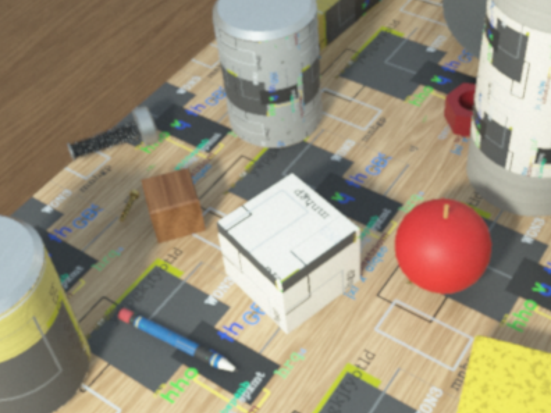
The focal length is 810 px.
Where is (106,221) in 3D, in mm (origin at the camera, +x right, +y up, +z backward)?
(-121, -11, -592)

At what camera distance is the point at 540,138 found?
1.668ft

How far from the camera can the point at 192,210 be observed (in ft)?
1.832

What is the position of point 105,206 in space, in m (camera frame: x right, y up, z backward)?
(-0.125, 0.000, -0.602)

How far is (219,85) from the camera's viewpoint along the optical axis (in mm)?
684

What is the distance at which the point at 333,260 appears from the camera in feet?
1.643

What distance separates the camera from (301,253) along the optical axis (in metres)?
0.489

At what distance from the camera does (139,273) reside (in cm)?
55.9

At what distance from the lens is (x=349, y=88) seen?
0.669 metres

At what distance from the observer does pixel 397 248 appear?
51.2cm

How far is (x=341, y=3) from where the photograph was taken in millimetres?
693
